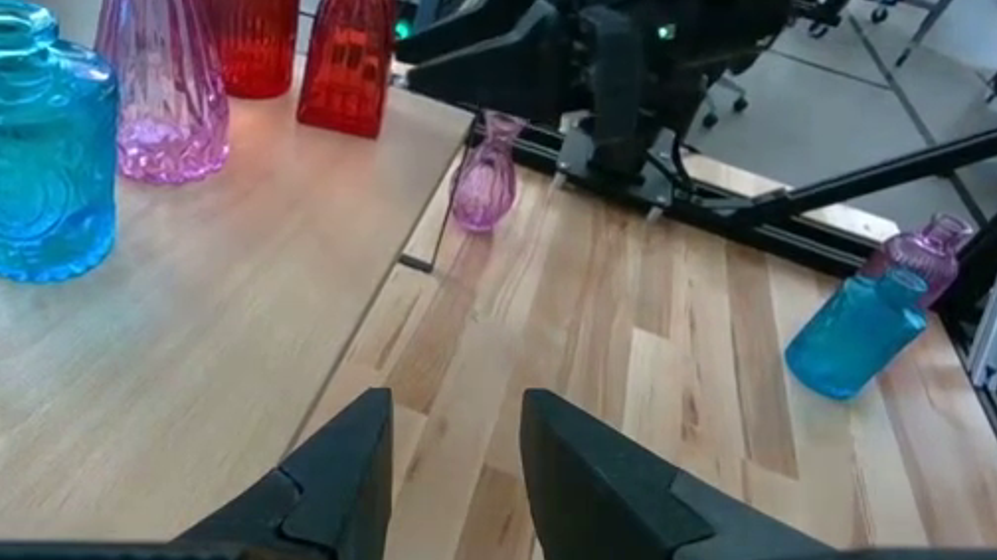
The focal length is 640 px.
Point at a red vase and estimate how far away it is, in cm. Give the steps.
Location: (353, 32)
Edge pixels: (312, 28), (392, 43)
Size in the image = √((392 − 312)² + (43 − 28)²) = 81 px
True size ≈ 4.6 cm
Depth = focal length × true size / size in the image = 640 × 4.6 / 81 = 36.3 cm
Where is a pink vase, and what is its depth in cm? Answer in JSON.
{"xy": [914, 250], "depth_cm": 53.5}
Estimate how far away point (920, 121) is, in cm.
374.5
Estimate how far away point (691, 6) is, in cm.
32.2
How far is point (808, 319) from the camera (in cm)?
61.0
